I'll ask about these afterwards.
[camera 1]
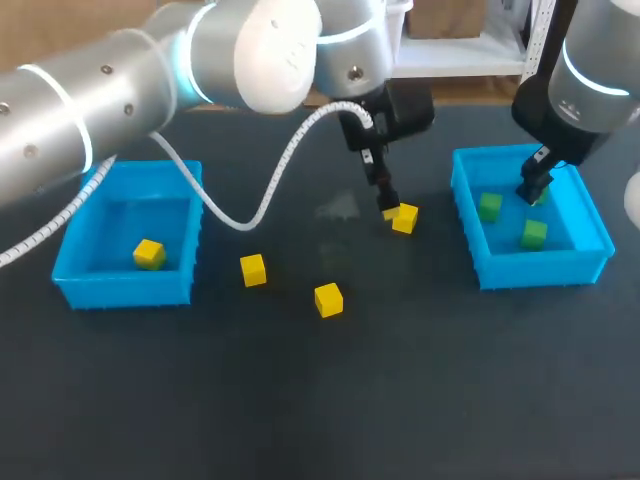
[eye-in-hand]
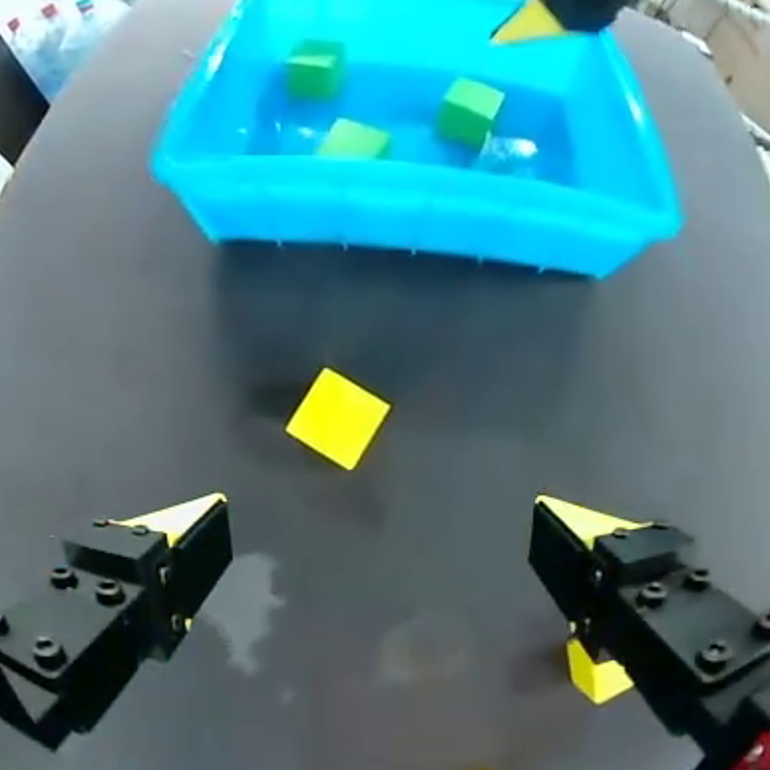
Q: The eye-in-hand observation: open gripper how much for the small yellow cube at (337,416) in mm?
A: around 31 mm
